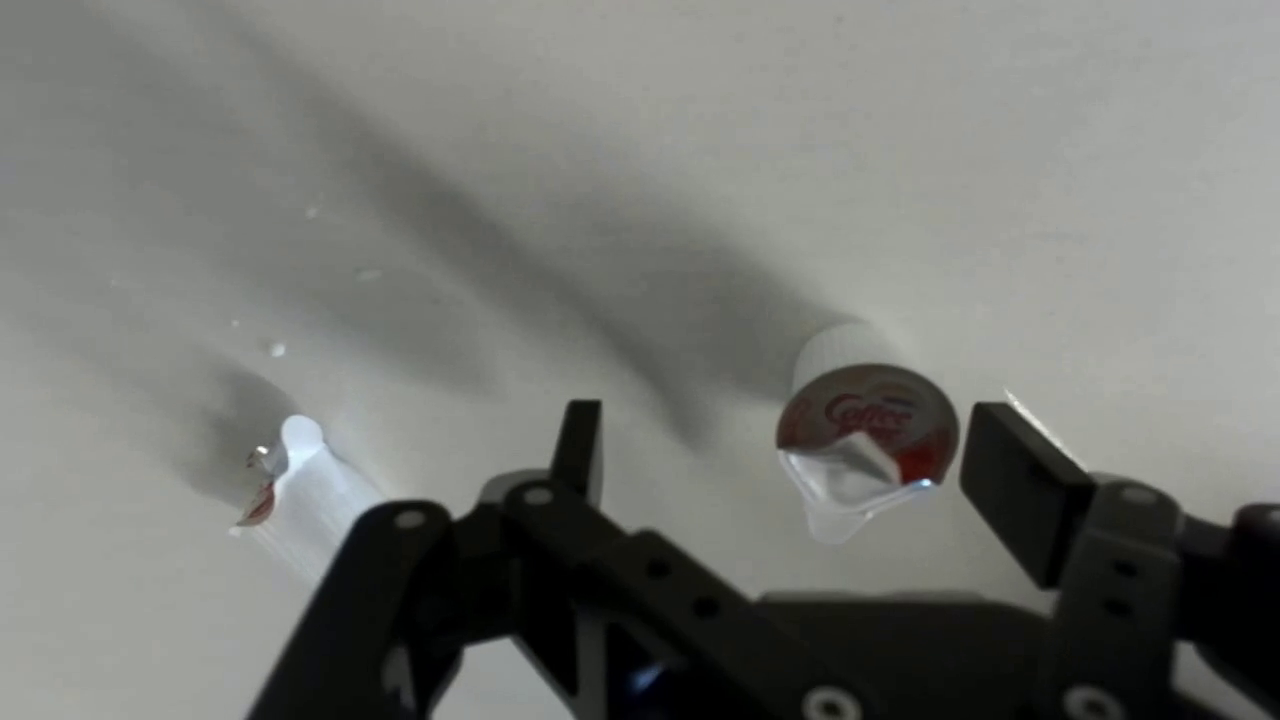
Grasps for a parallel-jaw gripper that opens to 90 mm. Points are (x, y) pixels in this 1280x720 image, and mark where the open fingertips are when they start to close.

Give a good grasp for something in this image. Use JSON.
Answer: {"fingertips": [[225, 414], [398, 524]]}

